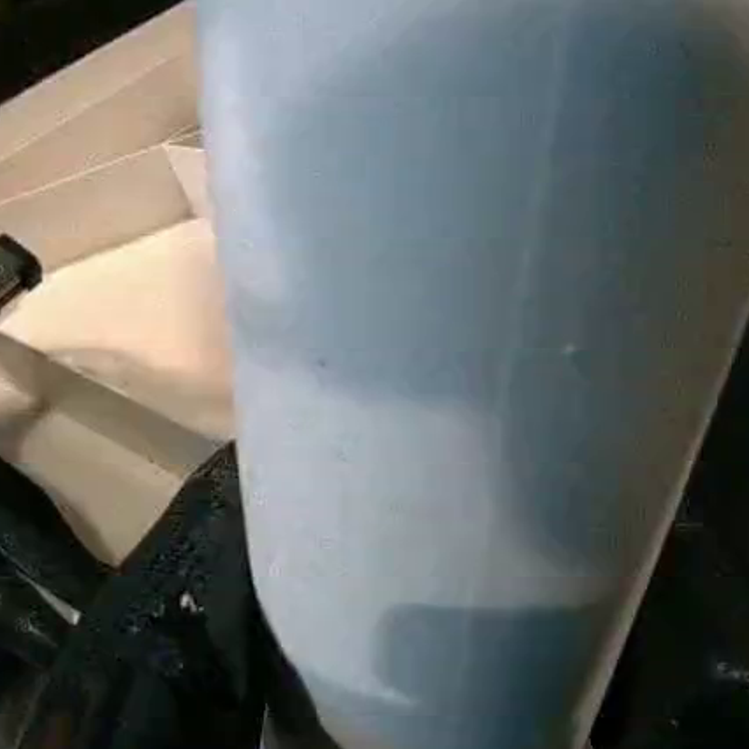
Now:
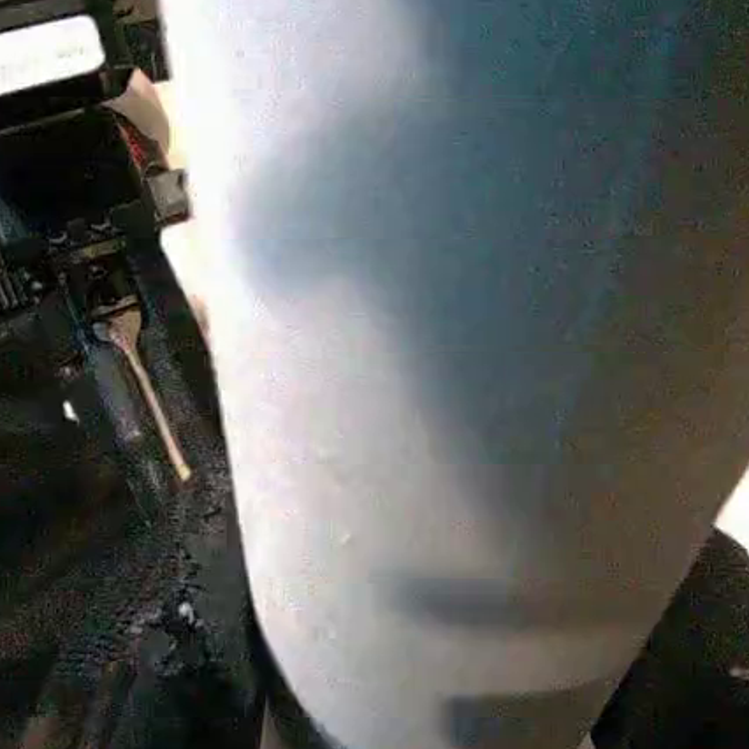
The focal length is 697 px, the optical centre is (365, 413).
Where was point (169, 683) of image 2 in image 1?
on the gripper
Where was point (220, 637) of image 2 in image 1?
on the gripper
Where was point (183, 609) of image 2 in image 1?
on the gripper
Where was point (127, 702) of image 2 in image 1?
on the gripper
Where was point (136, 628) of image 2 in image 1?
on the gripper
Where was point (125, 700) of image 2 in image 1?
on the gripper
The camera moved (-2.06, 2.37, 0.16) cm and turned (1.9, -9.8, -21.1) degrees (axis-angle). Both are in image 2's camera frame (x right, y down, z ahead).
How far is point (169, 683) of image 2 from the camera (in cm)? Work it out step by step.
Match in image 1: it moves with the camera, so can't triangulate
Estimated depth ~ 6.5 cm
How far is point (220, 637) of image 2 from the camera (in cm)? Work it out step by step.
Match in image 1: it moves with the camera, so can't triangulate
Estimated depth ~ 7.2 cm
